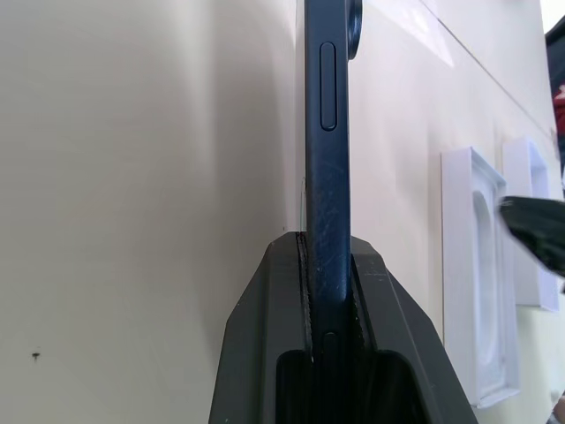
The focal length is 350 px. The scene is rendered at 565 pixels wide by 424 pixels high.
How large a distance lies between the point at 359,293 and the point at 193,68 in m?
0.090

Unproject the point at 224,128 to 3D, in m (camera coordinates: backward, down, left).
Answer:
(-0.117, -0.028, 0.020)

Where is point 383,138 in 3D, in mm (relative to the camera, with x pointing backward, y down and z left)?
(-187, -40, -54)

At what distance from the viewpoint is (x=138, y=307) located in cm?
9.0

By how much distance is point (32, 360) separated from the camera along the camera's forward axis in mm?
76

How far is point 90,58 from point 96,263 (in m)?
0.055

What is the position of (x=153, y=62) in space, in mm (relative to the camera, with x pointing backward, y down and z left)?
(-105, -46, 39)

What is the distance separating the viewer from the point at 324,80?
0.071 m

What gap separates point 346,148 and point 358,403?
48 millimetres

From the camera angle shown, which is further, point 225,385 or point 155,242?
point 155,242

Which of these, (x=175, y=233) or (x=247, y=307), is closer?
(x=247, y=307)

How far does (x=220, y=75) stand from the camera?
0.119 meters

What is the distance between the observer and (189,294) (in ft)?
0.326

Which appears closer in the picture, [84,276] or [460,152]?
[84,276]

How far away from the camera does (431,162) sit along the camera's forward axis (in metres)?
0.230

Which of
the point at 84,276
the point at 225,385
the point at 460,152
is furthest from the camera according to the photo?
the point at 460,152

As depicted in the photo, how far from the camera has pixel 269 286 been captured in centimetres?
7.0

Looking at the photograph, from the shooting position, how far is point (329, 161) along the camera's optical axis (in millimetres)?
69

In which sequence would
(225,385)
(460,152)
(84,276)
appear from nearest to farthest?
(225,385)
(84,276)
(460,152)

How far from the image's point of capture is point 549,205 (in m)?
0.153

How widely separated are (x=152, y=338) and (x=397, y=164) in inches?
6.18

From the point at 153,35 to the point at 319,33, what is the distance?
2.37 inches
